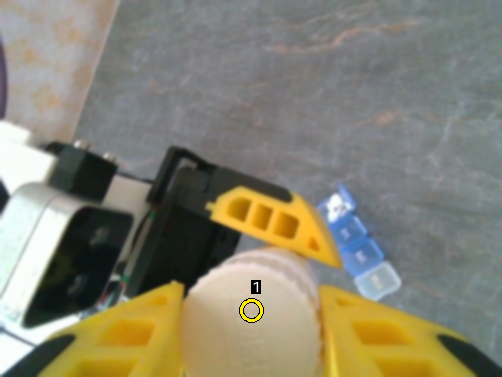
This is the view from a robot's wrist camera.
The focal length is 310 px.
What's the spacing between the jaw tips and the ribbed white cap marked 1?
1.6 centimeters
